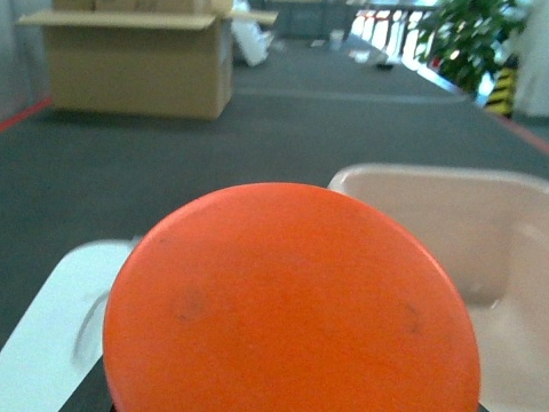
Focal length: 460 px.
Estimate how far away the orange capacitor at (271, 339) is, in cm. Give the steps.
Physical span ≈ 5.2 cm
Endpoints: (103, 339), (475, 339)
Span in the image = 475 - 103 = 372 px
Depth = focal length · physical span / span in the image = 460 · 5.2 / 372 = 6.4 cm
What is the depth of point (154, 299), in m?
0.063
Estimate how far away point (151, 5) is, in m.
1.119
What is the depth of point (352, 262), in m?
0.064
